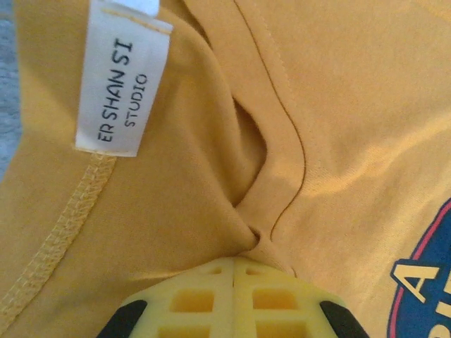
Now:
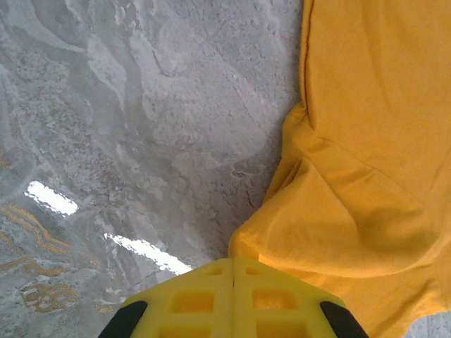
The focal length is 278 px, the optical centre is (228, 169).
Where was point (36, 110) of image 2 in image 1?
out of view
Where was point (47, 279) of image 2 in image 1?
out of view
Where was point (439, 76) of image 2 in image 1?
out of view
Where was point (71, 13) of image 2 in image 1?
out of view
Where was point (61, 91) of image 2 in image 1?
out of view
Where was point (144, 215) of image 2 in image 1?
out of view
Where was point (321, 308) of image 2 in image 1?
on the gripper
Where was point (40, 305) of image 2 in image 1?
out of view
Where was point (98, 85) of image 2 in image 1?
out of view
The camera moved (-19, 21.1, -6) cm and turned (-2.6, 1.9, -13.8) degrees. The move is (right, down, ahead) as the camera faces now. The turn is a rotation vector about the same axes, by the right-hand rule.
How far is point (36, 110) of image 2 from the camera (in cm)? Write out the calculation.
Match in image 1: out of view, so can't triangulate
Depth ~ 11.9 cm
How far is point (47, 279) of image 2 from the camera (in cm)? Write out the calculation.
Match in image 1: out of view, so can't triangulate
Depth ~ 13.2 cm
